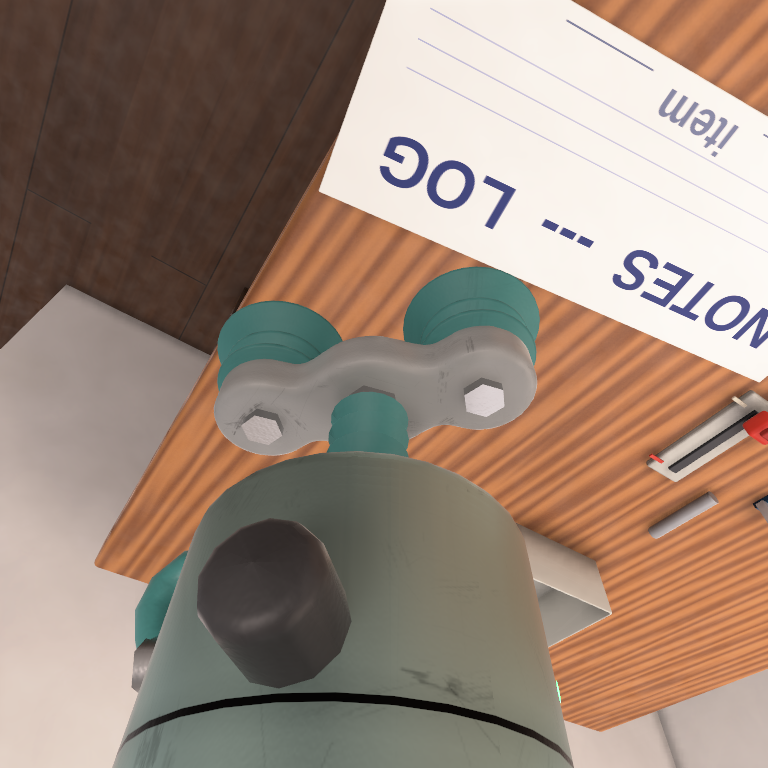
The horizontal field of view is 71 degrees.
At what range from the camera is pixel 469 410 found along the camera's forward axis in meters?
0.111

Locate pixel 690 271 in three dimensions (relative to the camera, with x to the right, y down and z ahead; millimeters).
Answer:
(260, -95, 452)

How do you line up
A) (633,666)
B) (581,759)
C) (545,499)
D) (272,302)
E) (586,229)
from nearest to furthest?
(272,302) < (586,229) < (545,499) < (633,666) < (581,759)

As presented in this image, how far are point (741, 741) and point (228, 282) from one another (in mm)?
1705

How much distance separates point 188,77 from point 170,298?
51.1 cm

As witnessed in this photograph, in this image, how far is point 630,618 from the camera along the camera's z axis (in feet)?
2.680

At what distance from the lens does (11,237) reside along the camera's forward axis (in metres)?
1.241

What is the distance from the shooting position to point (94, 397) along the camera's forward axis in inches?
45.27

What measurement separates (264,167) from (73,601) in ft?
2.925

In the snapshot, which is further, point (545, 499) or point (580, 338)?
point (545, 499)

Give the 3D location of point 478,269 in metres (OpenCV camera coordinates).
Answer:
(0.021, -0.026, 0.119)

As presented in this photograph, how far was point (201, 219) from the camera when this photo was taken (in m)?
1.203

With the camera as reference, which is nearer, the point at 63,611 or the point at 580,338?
the point at 580,338

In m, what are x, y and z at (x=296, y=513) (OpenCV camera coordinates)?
(-0.010, 0.015, 0.062)

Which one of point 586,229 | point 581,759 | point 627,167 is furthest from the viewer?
point 581,759

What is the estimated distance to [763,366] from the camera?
0.512 metres

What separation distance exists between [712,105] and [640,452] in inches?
13.88

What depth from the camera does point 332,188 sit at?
415 millimetres

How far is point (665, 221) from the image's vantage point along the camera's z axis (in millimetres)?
425

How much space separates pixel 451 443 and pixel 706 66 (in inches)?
15.35

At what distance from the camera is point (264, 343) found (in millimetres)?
118

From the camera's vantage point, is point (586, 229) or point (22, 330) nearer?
point (586, 229)

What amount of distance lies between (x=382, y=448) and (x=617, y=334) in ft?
1.500
